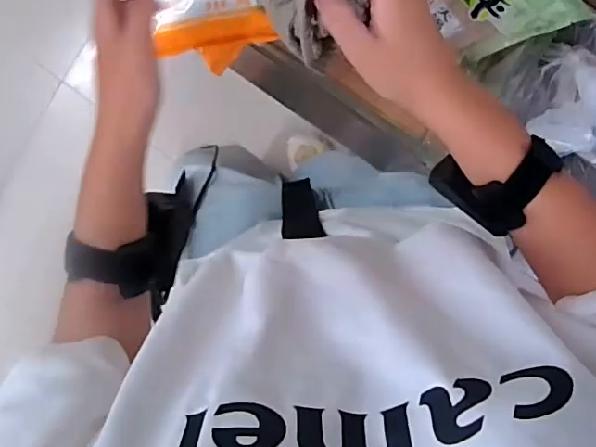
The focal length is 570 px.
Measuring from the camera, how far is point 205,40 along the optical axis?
1.427 ft

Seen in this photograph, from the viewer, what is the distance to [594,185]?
0.548 metres

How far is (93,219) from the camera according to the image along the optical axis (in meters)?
0.343

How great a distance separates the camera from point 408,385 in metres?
0.230

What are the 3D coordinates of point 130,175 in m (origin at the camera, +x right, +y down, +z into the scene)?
(-0.103, -0.028, 0.342)

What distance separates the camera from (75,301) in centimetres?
34.7

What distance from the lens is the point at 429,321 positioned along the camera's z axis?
0.859 feet

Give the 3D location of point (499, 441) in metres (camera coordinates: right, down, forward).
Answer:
(0.071, 0.081, 0.188)

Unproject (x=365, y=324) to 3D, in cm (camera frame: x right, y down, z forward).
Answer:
(3.2, 4.9, 27.0)

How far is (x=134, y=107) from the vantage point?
0.324m

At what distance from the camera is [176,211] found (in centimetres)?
41.2

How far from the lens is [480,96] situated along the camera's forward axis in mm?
324
